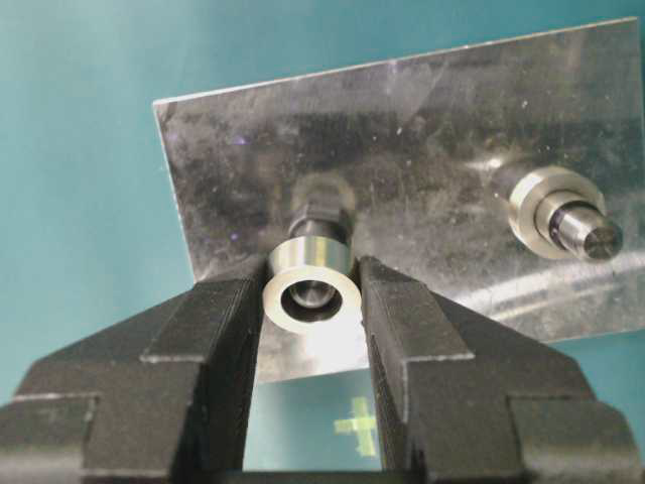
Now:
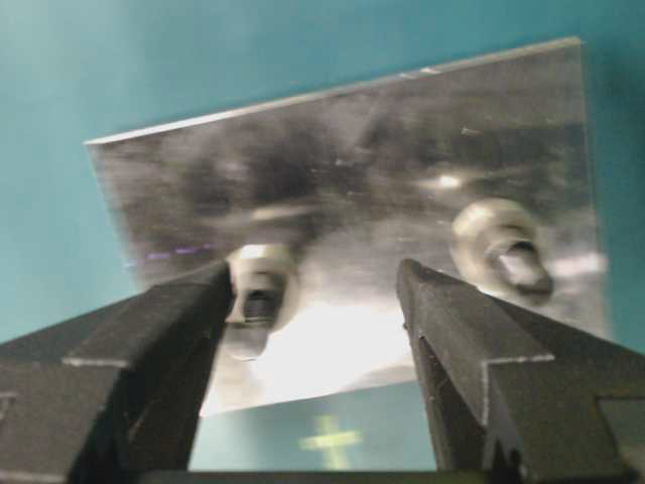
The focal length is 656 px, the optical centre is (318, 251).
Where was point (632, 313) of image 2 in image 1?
out of view
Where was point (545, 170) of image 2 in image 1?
[601, 147]
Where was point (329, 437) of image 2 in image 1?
[364, 419]
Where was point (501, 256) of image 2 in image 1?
[566, 216]
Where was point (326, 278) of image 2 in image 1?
[377, 248]
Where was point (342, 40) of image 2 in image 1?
[402, 18]
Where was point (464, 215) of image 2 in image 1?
[521, 185]
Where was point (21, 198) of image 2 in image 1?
[78, 162]
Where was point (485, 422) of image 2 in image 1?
on the gripper
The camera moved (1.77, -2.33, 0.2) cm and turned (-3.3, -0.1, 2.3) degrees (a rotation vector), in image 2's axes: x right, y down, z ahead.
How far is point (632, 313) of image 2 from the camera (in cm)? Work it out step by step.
Match in image 1: out of view, so can't triangulate
Estimated depth ≈ 24.3 cm
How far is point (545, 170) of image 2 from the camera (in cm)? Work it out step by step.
Match in image 1: (601, 147)
Lens distortion: small
Without the rotation = (601, 147) rotated by (3.3, 0.1, -2.3) degrees = (600, 96)
Parallax in y = 96 - 170 = -74 px
Pixels from centre = 96 - 251 = -155 px
Depth = (focal length × move down - pixels from centre × move ahead) / parallax = (656 × (-2.33) - (-155) × 0.2) / (-74) = (-1528.48 - (-31)) / (-74) = -1497.48 / (-74) = 20.2 cm
